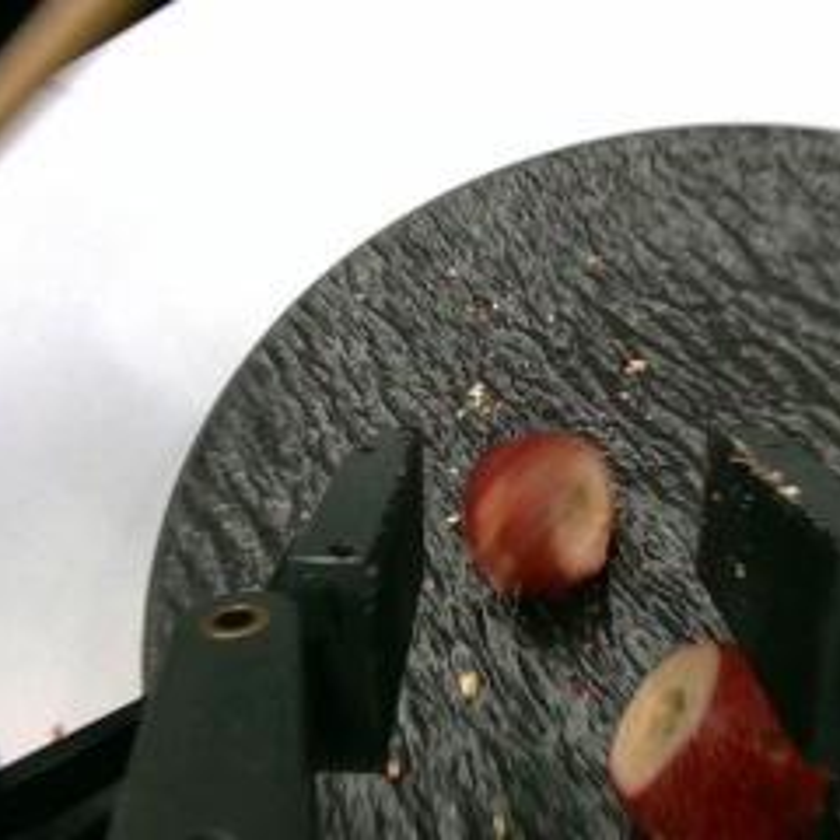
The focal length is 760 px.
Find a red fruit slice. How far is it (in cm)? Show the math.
Position in the image: (540, 512)
Edge pixels: (537, 432), (537, 593)
Apparent size = 593 - 432 = 161 px
Actual size ≈ 3.0 cm
Depth = focal length * actual size / apparent size = 760 * 3.0 / 161 = 14.2 cm
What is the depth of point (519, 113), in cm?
26.6
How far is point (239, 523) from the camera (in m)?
0.17
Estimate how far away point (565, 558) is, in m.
0.14
